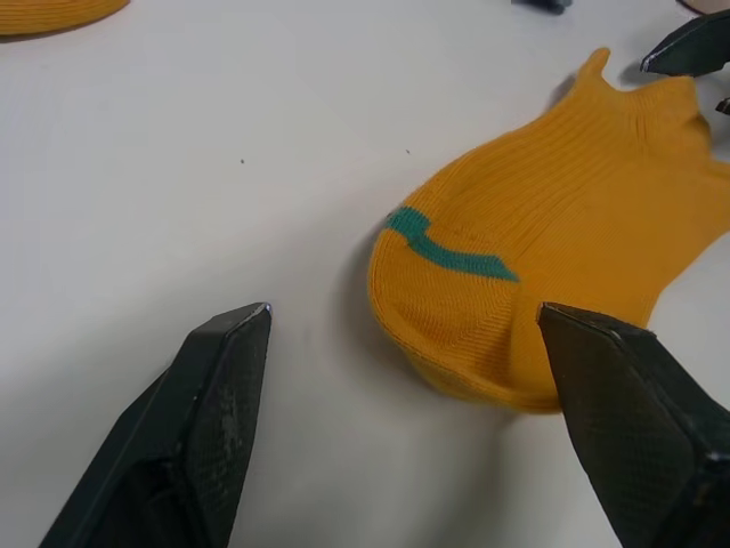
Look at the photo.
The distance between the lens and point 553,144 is 157 millimeters.
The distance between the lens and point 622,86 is 235 millimeters.
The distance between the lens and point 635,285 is 145 millimeters.
